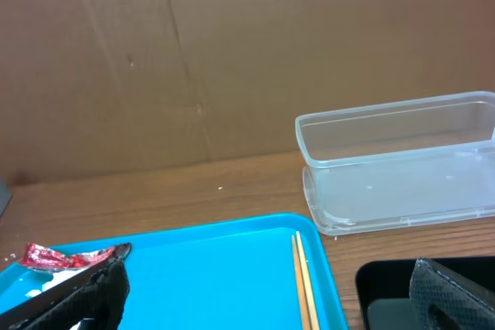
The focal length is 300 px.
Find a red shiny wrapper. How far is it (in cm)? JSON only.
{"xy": [43, 259], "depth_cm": 36.9}
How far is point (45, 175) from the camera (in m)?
0.68
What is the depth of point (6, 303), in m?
0.35
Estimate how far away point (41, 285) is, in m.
0.36
